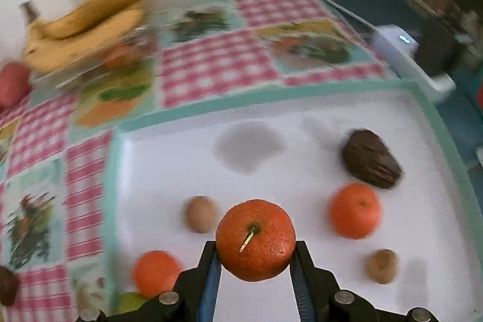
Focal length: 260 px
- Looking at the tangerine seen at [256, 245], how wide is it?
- about 1.3 in
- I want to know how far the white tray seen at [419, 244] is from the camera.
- about 6.9 in
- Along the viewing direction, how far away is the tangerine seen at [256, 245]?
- about 3.9 in
